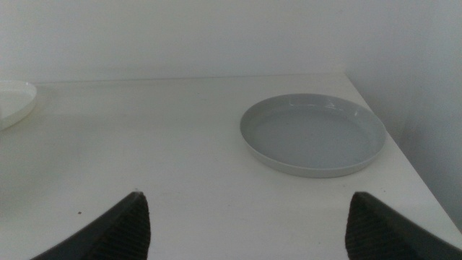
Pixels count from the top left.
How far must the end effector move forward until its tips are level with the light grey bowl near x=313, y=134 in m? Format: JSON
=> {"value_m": 0.309}
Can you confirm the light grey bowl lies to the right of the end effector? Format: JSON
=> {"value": true}
